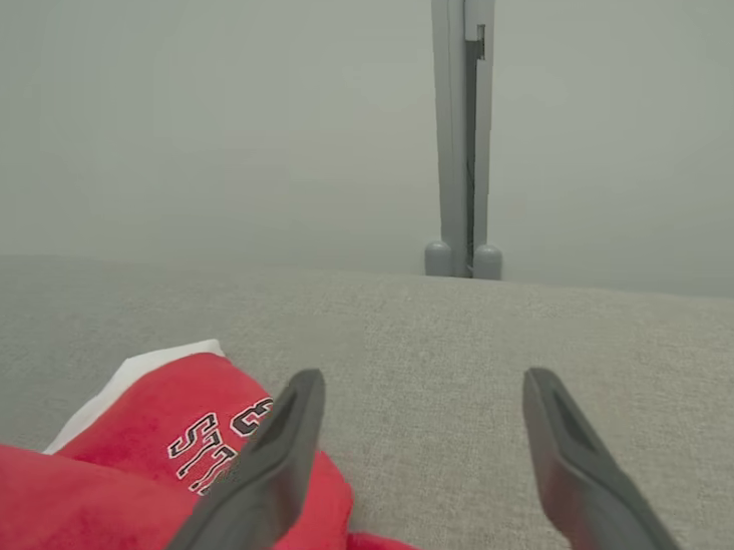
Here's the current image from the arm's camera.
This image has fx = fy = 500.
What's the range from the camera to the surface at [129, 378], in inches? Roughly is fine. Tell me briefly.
The depth of the surface at [129, 378] is 10 in.
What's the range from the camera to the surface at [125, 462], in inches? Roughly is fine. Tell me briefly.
The depth of the surface at [125, 462] is 9 in.
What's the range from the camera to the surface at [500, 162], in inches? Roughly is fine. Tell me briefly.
The depth of the surface at [500, 162] is 25 in.
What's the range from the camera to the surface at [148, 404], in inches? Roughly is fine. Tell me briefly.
The depth of the surface at [148, 404] is 10 in.
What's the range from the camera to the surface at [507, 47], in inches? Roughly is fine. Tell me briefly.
The depth of the surface at [507, 47] is 22 in.
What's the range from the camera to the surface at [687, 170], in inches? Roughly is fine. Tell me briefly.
The depth of the surface at [687, 170] is 22 in.
